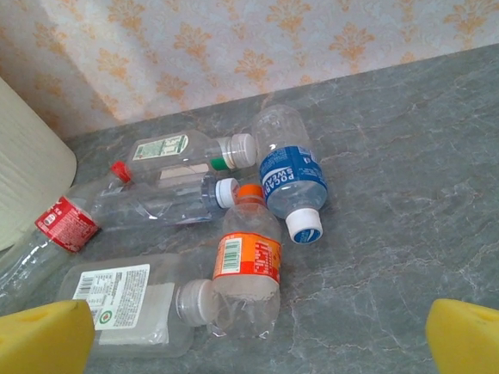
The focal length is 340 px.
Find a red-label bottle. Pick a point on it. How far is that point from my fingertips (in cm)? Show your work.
Where the fingertips would meet: pixel (259, 315), depth ≈ 9.3 cm
Red-label bottle: pixel (66, 225), depth ≈ 40.4 cm
Forward = object depth − fingertip depth = 40.4 − 9.3 = 31.1 cm
Right of the fingertips ≈ -23.2 cm
Down from the fingertips ≈ 0.9 cm
Total distance = √(forward² + right² + down²) = √(31.1² + (-23.2)² + 0.9²) = 38.8 cm
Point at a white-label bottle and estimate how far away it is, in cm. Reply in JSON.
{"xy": [121, 299], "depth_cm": 31.0}
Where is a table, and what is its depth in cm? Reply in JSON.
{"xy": [409, 209], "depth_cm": 32.2}
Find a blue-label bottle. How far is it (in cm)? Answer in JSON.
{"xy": [293, 179], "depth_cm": 31.1}
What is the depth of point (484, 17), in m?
0.41
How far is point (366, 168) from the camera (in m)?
0.37
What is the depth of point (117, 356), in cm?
33.1
